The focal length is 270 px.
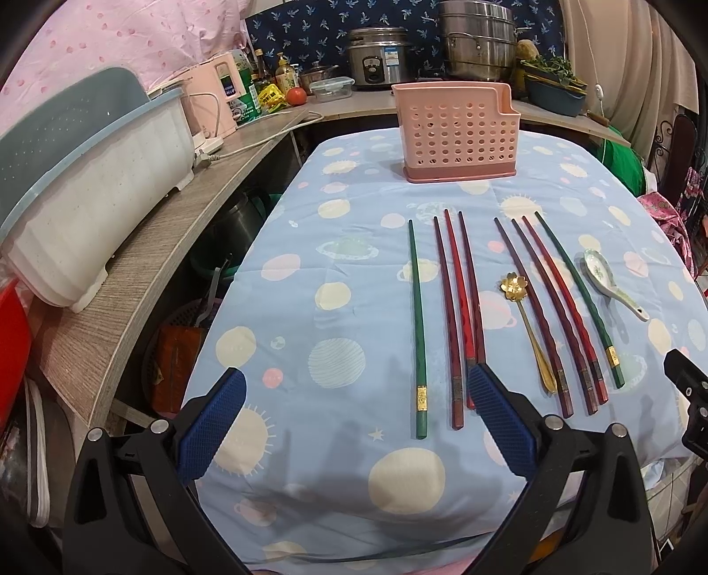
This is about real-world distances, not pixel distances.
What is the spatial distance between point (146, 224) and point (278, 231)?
234 mm

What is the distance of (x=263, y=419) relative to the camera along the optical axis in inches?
7.52

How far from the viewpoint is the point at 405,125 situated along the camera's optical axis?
0.316m

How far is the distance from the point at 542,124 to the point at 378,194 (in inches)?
24.68

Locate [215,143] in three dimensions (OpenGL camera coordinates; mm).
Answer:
(-313, 321, -490)

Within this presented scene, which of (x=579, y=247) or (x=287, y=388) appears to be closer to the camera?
(x=287, y=388)

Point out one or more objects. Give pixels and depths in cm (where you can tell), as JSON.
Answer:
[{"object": "white dish rack", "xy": [88, 199]}, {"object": "wooden counter", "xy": [146, 266], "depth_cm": 25.2}, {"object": "pink perforated utensil holder", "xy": [457, 132], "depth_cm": 31.2}, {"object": "white ceramic spoon", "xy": [606, 280]}, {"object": "gold flower spoon", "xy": [526, 327], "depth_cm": 20.1}, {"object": "rice cooker", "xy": [376, 58], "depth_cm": 68.0}]

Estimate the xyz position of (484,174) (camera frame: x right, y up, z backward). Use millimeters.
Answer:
(198, 171, -357)

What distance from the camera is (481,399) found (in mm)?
97

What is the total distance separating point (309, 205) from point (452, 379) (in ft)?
0.993

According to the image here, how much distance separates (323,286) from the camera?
27.4 cm

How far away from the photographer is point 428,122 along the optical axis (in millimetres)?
305

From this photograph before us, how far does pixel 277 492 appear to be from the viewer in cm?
15.0

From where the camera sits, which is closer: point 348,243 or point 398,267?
point 398,267

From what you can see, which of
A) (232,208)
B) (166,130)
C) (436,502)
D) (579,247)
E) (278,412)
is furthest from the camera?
(232,208)

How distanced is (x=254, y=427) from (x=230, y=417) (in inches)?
4.67

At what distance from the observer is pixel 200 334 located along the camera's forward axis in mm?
401

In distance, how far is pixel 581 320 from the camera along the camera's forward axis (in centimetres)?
18.5
